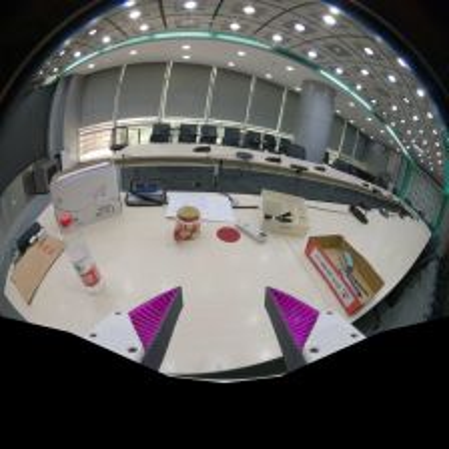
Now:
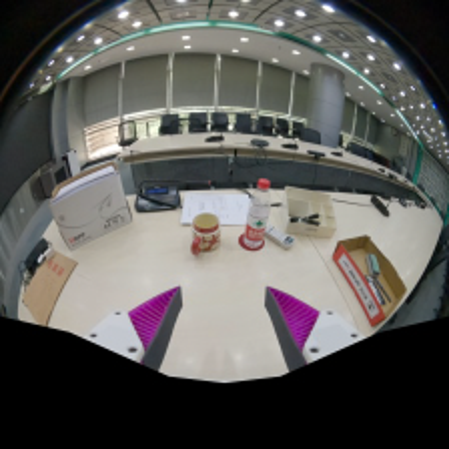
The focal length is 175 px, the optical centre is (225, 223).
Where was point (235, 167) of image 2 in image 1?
[220, 178]
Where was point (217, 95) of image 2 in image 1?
[209, 107]
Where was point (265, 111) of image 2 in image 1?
[255, 126]
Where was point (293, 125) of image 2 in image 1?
[281, 141]
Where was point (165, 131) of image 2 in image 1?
[155, 139]
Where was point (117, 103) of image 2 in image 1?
[113, 107]
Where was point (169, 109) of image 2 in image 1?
[161, 118]
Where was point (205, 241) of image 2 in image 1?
[186, 229]
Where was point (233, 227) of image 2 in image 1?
[212, 222]
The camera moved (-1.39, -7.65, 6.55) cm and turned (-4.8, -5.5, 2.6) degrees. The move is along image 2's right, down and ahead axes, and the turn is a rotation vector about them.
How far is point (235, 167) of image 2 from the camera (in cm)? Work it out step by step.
In image 1: (220, 178)
Lens distortion: small
Corrected for the turn = (220, 178) rotated by (4.8, 5.5, -2.6) degrees = (234, 162)
Disparity in y = 162 − 167 = -5 px, too small to triangulate
Depth by eye ≈ 209.7 cm
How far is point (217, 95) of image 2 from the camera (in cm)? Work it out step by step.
In image 1: (209, 107)
Lens distortion: too large to triangulate
Depth by eye ≈ 404.7 cm
